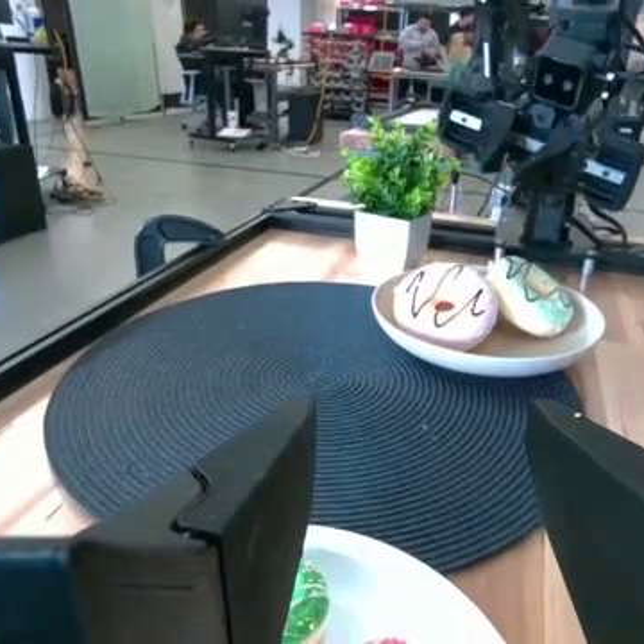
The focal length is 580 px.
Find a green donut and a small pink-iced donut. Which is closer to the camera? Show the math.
Green donut: at (308, 616), depth ≈ 23.9 cm
Small pink-iced donut: at (446, 306), depth ≈ 48.7 cm
Depths: 23.9 < 48.7
Answer: green donut
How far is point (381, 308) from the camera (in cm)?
49.8
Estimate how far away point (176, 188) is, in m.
4.310
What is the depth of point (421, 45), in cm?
426.2
